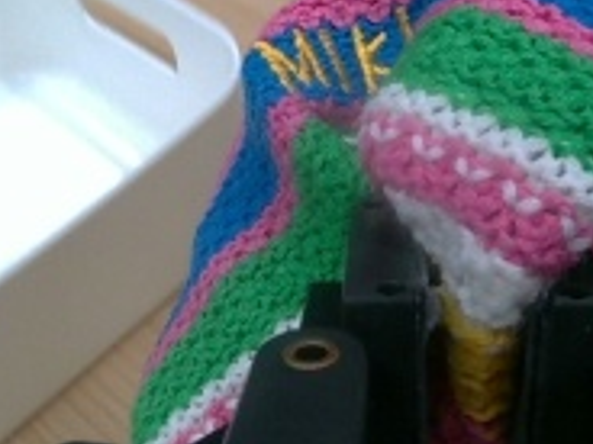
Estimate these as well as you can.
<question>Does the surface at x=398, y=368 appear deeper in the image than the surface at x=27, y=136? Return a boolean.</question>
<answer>False</answer>
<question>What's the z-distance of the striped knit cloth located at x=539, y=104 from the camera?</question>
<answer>Approximately 7.5 centimeters.</answer>
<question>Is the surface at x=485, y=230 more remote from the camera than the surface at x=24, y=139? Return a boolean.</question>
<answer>False</answer>
